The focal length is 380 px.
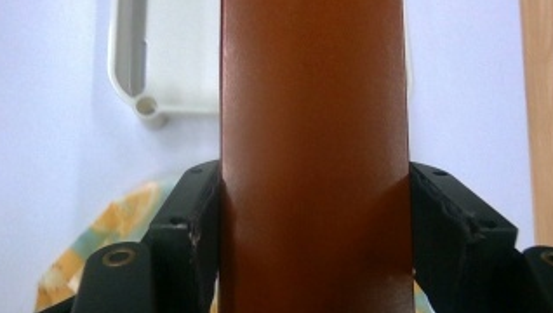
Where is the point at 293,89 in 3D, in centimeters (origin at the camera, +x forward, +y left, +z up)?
(8.7, -0.4, 1.5)

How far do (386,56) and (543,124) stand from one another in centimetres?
36.4

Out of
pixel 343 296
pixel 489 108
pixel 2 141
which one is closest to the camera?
pixel 343 296

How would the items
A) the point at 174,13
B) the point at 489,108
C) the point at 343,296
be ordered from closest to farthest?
1. the point at 343,296
2. the point at 174,13
3. the point at 489,108

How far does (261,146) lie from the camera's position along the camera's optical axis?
85 mm

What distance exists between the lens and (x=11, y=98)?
253 millimetres

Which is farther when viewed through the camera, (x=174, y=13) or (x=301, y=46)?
(x=174, y=13)

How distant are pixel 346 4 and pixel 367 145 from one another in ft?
0.111

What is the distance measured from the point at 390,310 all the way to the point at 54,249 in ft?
0.783

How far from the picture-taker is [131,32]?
0.870ft

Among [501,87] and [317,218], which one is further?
[501,87]

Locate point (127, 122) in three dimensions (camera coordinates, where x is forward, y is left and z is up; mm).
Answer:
(266, 104, 24)

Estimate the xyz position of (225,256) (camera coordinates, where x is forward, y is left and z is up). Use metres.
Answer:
(0.085, 0.012, -0.023)

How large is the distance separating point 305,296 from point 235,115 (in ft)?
0.143

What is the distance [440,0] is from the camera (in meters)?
0.338

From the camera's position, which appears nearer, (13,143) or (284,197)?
(284,197)

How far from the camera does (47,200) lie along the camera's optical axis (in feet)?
0.814

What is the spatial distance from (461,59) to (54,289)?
0.361 m

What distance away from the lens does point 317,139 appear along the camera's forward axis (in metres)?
0.084

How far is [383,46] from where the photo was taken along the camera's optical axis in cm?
9.0

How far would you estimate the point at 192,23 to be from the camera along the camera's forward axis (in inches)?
11.19

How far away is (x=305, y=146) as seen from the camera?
8.4 cm

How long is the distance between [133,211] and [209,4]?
16.3cm
